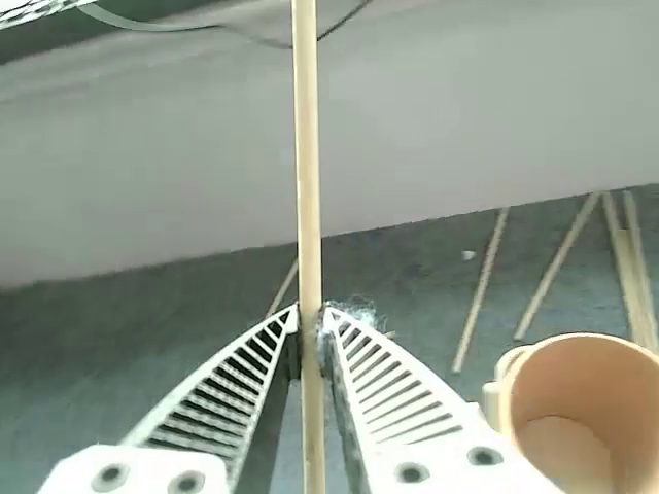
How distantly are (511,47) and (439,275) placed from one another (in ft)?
0.703

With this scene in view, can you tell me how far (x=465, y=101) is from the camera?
1.385 feet

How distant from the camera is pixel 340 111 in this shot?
17.08 inches

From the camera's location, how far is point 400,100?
1.388 ft

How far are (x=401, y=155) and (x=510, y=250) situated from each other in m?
0.148

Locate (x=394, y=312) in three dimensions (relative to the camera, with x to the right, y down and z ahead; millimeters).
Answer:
(72, 68, 450)

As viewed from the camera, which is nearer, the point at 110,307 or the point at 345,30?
the point at 345,30

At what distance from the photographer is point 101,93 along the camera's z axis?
1.350 feet

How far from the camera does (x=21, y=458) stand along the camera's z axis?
1.395 feet

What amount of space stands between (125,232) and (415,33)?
1.267ft

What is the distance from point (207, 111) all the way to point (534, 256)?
1.147ft

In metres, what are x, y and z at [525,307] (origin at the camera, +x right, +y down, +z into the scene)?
(0.192, 0.061, 0.441)

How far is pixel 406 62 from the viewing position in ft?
1.288

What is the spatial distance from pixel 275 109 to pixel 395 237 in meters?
0.186

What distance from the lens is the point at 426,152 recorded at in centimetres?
46.9

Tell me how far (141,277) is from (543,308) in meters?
0.429

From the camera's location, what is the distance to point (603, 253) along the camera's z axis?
0.469 meters

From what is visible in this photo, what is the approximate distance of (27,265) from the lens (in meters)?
0.585

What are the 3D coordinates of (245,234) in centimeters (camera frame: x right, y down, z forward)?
(-8.9, -0.9, 55.7)

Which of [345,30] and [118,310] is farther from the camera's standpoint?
[118,310]
